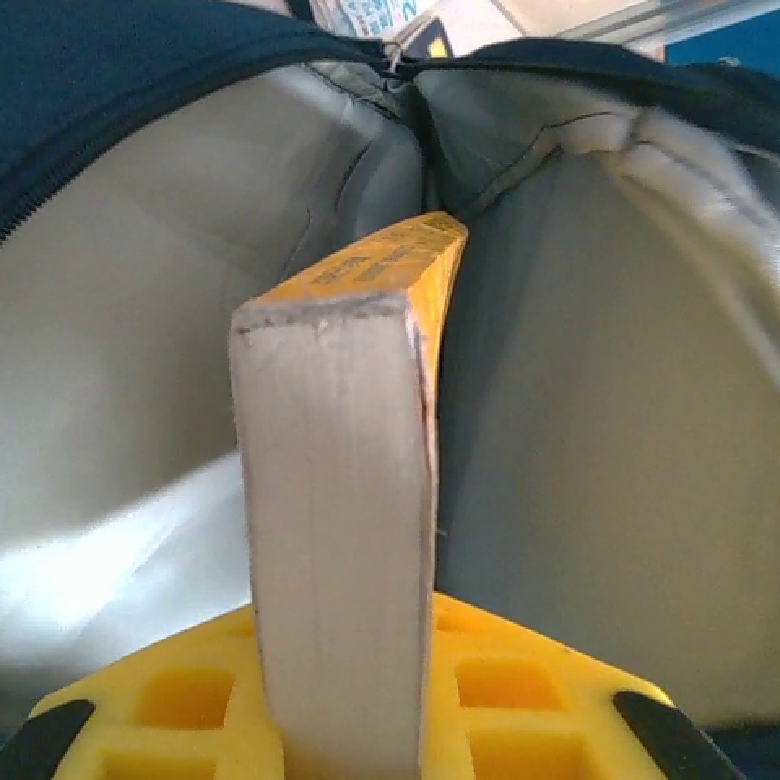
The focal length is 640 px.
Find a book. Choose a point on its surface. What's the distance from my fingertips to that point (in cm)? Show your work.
Where the fingertips would meet: at (355, 623), depth ~ 9.3 cm
Book: at (340, 520), depth ~ 5.3 cm
Ahead = object depth - fingertip depth = 5.3 - 9.3 = -4.0 cm
Right of the fingertips ~ -0.2 cm
Down from the fingertips ~ -2.4 cm
Distance = sqrt(ahead**2 + right**2 + down**2) = sqrt((-4.0)**2 + (-0.2)**2 + (-2.4)**2) = 4.7 cm
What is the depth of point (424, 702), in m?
0.057
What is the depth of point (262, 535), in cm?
5.4
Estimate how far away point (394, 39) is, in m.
0.525
